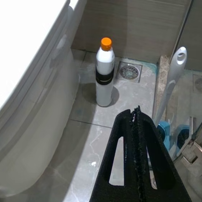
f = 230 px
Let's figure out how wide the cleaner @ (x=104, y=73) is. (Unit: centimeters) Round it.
6 cm

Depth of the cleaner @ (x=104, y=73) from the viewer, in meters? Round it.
0.72 m

